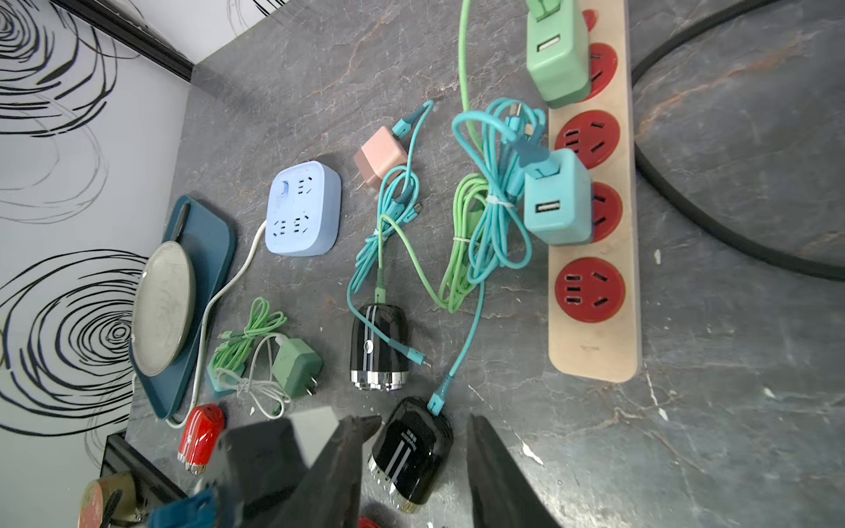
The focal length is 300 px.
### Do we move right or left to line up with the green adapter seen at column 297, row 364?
left

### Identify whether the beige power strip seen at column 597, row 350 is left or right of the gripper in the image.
right

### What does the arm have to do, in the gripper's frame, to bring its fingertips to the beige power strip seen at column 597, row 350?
Right: 0.106 m, down: 0.032 m, forward: 0.071 m

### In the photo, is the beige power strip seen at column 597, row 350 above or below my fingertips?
Above

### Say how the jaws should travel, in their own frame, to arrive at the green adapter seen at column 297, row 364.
Left: 0.121 m, down: 0.135 m, forward: 0.165 m

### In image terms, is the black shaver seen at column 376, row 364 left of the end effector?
Yes

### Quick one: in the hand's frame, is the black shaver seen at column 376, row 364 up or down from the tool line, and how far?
Down: 0.094 m

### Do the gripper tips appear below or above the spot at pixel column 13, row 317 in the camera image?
Below

